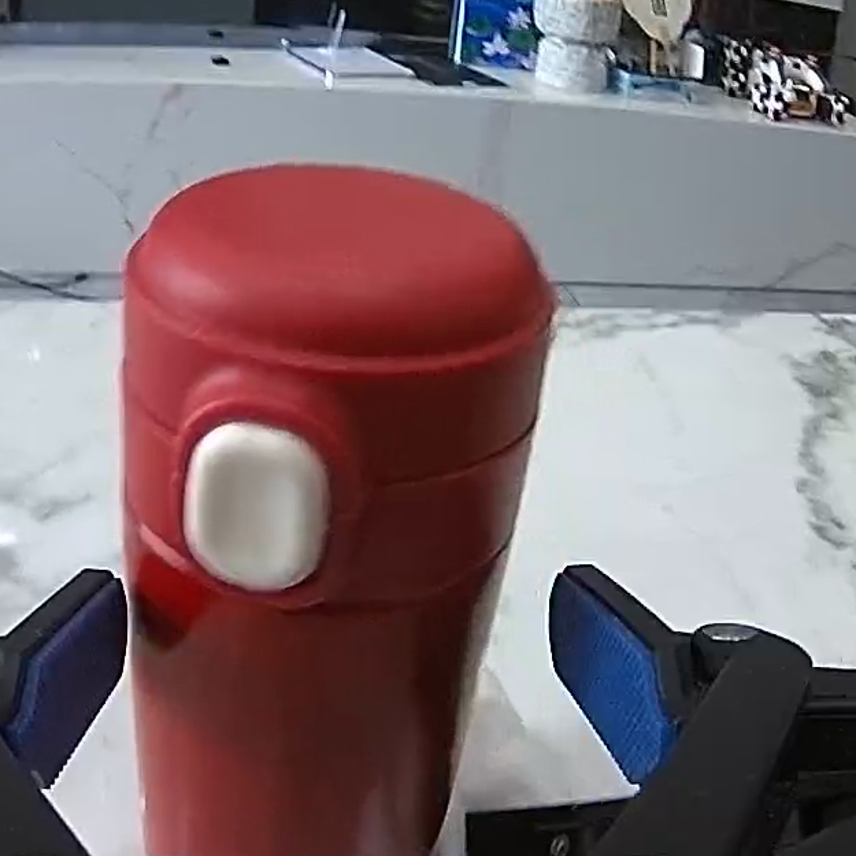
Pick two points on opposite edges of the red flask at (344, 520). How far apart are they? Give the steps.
Physical span: about 5.1 cm
Endpoints: (122, 507), (513, 530)
Span in the image = sqrt((513 - 122)^2 + (530 - 507)^2) = 392 px
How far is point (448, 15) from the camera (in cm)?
174.3
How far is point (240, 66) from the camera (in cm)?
155.7
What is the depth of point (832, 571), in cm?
36.8
